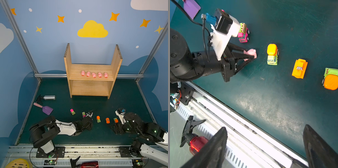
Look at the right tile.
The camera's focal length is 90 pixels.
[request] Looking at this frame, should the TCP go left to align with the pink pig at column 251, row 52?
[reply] Yes.
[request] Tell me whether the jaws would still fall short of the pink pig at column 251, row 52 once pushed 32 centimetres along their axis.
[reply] No.
